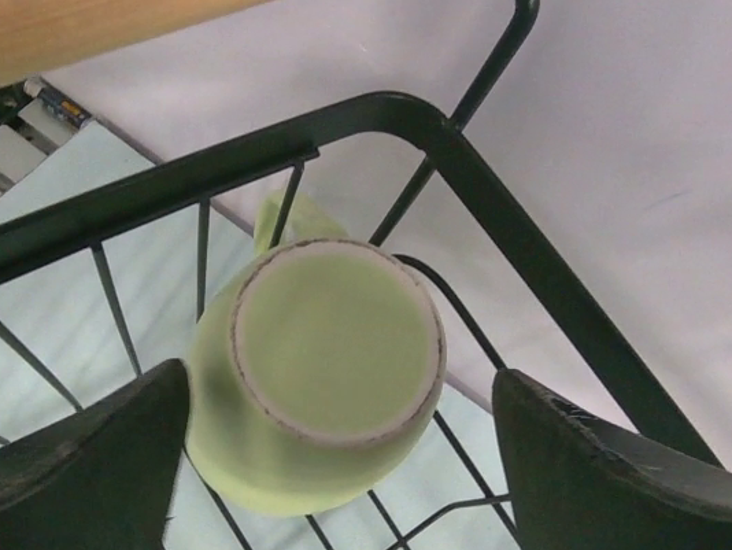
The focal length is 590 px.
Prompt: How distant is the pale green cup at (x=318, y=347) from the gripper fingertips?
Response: 0.5 inches

